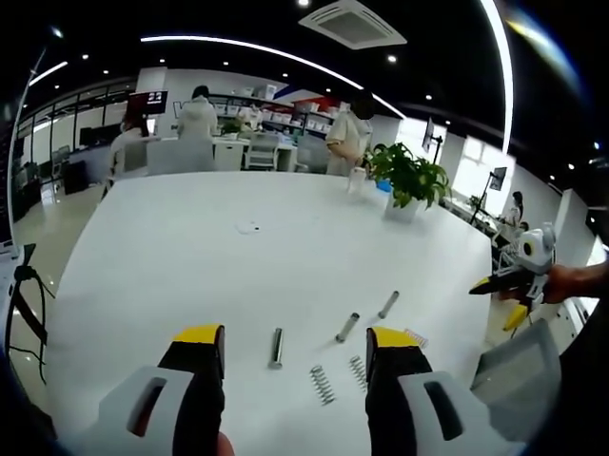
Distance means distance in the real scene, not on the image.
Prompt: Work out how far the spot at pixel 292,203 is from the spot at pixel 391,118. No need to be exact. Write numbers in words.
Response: six hundred seventy-two centimetres

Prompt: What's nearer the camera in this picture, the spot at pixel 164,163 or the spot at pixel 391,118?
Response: the spot at pixel 164,163

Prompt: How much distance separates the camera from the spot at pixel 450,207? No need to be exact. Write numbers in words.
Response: two hundred sixty-seven centimetres

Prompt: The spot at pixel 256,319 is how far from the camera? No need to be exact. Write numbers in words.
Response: twenty-seven centimetres

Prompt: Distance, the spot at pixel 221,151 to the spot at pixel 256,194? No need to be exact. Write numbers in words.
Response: two hundred thirty-one centimetres

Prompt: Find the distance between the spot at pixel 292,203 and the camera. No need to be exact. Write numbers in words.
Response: seventy-two centimetres

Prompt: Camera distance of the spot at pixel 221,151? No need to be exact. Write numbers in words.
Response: two hundred fifty-four centimetres

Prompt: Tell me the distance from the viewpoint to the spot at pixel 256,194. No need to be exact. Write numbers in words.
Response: seventy-three centimetres

